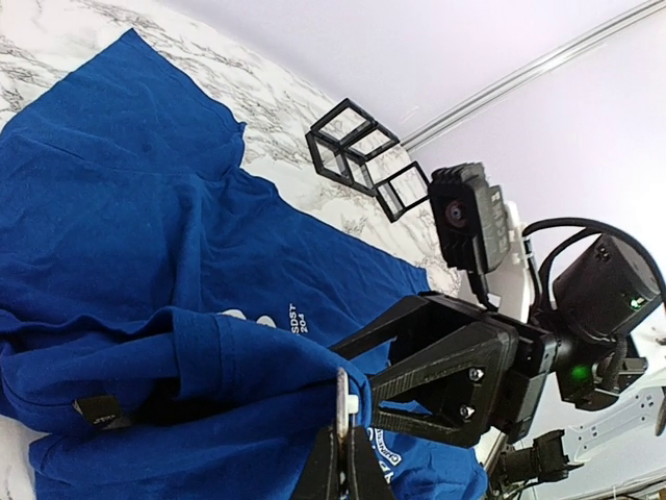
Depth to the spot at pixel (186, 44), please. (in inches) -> 13.3 inches.
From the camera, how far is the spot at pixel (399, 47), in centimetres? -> 57.8 centimetres.
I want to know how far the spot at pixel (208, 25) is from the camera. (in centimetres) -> 40.2 centimetres.
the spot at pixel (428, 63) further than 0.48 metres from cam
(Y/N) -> Y.
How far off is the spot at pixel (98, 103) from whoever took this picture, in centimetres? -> 21.1 centimetres.
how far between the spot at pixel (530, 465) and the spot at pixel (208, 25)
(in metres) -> 0.862 metres.
